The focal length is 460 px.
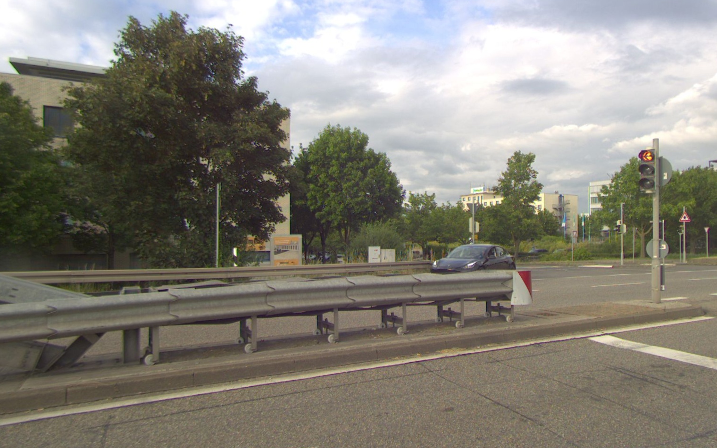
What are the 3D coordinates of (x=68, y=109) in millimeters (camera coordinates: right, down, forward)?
(-9754, -3702, 16267)

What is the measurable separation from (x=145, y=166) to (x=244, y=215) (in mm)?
3627

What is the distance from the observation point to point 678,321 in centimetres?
754

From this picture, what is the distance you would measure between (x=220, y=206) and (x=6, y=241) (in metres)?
11.5

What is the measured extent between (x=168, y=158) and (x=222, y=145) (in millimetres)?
1967

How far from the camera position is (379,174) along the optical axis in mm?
42350

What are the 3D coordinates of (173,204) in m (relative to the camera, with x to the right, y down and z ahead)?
(-6.55, -0.65, 16.92)

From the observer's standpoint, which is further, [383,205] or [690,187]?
[690,187]

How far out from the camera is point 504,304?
7091mm

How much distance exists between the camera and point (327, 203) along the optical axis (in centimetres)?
4150

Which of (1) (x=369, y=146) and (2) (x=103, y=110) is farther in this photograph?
(1) (x=369, y=146)

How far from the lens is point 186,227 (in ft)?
53.8

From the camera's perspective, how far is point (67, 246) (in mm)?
32156

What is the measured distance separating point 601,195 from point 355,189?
28167mm

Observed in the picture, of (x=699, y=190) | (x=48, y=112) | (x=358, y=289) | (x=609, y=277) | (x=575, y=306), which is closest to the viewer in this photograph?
(x=358, y=289)

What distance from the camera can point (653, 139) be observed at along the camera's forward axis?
9.30m

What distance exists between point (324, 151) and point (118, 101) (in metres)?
27.5

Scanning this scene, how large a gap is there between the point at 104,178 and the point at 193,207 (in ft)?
9.54

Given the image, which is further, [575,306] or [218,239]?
[218,239]

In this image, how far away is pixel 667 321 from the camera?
7.48 meters

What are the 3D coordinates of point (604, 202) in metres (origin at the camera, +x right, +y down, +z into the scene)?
(28.96, -2.41, 53.02)

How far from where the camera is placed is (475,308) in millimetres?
9343

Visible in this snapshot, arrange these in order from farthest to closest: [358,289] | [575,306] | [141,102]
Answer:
[141,102], [575,306], [358,289]
